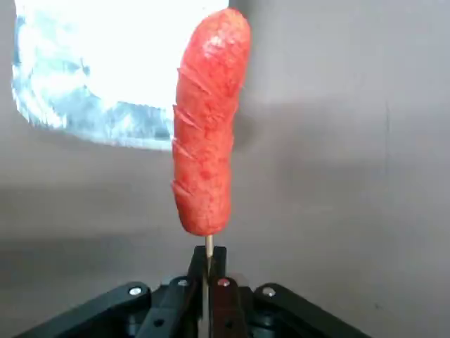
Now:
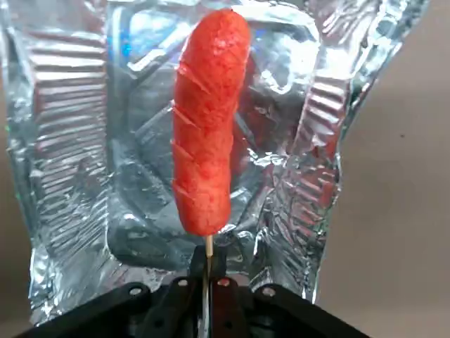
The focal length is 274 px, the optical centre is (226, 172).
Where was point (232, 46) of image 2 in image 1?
moved
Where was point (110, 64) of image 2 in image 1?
out of view
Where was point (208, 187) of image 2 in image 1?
moved
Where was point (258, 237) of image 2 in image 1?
hidden
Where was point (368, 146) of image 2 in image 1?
out of view
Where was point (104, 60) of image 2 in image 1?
out of view
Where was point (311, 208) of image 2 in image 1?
hidden
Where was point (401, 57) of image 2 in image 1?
out of view
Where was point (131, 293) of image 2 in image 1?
on the gripper
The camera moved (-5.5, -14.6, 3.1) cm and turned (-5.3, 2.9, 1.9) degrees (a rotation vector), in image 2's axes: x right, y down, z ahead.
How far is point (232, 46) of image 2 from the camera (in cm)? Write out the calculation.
In image 1: it moved, so can't triangulate
Estimated depth: about 10.6 cm
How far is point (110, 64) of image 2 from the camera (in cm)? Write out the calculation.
In image 1: out of view, so can't triangulate
Estimated depth: about 14.9 cm
